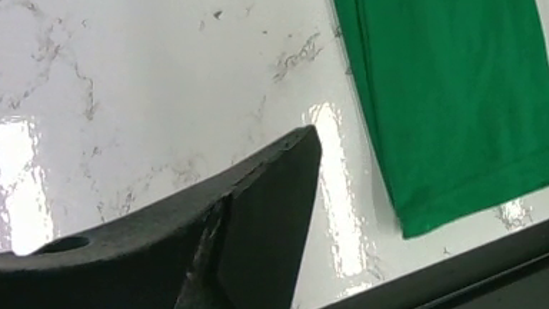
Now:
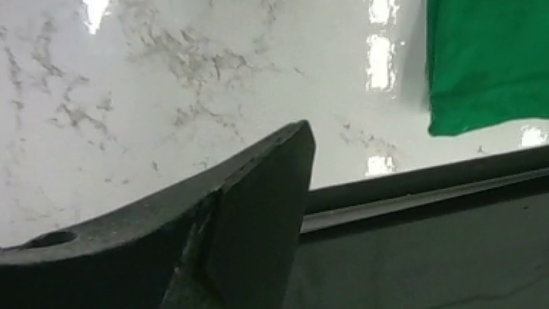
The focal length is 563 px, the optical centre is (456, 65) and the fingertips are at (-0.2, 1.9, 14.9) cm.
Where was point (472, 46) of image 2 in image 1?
[413, 169]
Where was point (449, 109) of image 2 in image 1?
[412, 216]
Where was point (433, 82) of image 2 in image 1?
[395, 200]
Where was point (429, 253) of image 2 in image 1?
out of view
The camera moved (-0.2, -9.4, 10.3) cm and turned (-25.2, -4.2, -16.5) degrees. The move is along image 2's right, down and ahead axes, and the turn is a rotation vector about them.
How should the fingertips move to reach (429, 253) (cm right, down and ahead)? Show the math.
Same point in image 1: out of view, so can't triangulate
Depth ≈ 31.4 cm
Right of the camera = (x - centre x) × depth / focal length = (429 - 456) × 31.4 / 563 = -1.5 cm
Down from the camera = (y - centre y) × depth / focal length = (253 - 65) × 31.4 / 563 = 10.5 cm
From the fingertips = (right, down, depth) - fingertips = (-1.5, 10.5, 31.4) - (-0.2, 1.9, 14.9) = (-1.3, 8.6, 16.5) cm
Would closing now pinch that exact spot? no
